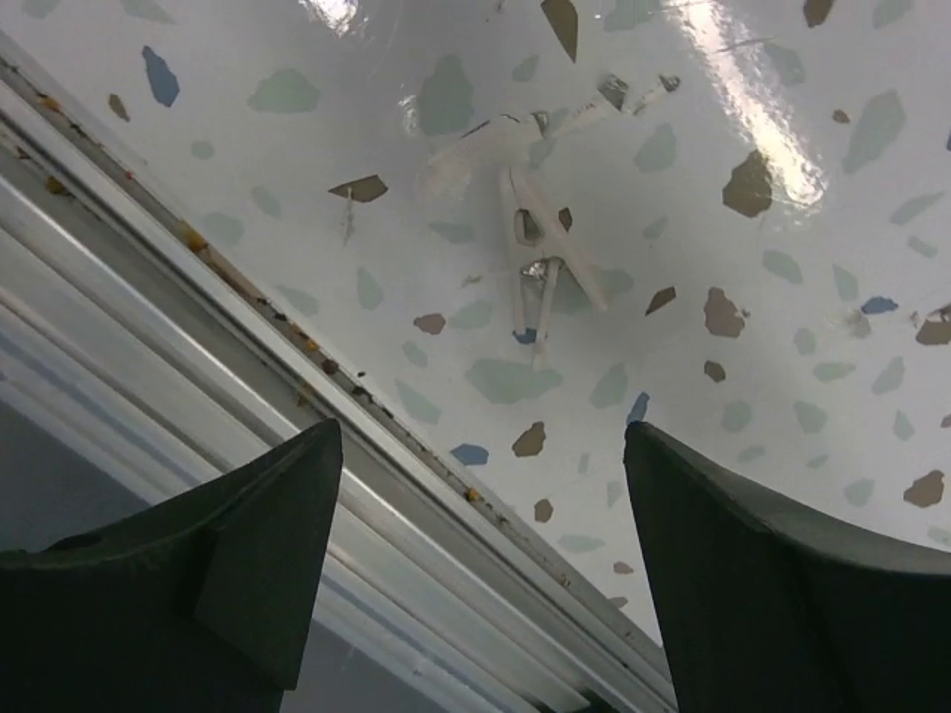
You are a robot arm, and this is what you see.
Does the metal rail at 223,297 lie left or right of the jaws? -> Left.
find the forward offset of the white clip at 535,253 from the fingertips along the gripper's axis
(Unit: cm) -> 6.9 cm.
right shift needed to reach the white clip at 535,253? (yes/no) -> Yes.
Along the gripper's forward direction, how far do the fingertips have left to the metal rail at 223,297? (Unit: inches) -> 2.8 in.
